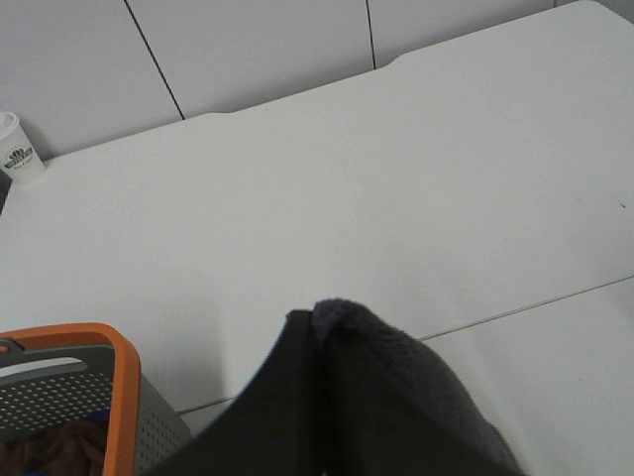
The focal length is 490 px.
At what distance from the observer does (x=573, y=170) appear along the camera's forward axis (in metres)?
0.689

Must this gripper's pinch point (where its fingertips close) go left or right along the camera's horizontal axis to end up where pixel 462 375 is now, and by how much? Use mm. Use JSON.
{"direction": "right", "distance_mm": 158}

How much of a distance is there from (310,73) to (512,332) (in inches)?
25.50

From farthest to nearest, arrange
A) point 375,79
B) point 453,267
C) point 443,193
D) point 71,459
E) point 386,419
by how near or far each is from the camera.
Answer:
point 375,79, point 443,193, point 453,267, point 71,459, point 386,419

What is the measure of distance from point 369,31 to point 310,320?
93.9cm

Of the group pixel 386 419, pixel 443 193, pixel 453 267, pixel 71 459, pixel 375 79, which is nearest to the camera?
pixel 386 419

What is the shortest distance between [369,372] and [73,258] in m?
0.795

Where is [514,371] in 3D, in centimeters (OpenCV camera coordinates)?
(21.1, 16.4, 52.2)

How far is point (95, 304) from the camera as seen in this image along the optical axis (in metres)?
0.704

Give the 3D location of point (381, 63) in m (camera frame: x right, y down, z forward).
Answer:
(0.139, -0.317, 1.020)

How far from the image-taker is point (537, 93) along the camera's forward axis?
814 mm

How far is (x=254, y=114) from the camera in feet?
3.107

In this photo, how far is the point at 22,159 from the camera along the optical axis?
90.1 cm

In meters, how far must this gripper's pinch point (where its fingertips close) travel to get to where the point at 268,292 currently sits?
0.543

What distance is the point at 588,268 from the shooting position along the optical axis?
585 millimetres

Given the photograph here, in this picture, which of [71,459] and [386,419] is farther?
[71,459]

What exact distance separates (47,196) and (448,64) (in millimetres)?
781

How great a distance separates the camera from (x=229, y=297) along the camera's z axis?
0.662 metres

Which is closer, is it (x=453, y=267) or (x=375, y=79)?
(x=453, y=267)

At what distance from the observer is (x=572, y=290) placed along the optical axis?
22.47 inches

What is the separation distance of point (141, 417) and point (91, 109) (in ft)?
2.279

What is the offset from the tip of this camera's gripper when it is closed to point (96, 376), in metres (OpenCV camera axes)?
(-0.213, 0.124, 0.361)

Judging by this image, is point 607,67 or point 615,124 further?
point 607,67

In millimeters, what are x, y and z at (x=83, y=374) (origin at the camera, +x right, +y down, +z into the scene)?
(-224, 153, 479)

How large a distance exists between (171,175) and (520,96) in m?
0.611

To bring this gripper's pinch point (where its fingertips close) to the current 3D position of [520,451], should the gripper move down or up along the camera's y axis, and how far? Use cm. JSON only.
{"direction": "down", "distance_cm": 19.3}

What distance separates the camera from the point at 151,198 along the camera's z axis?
2.750ft
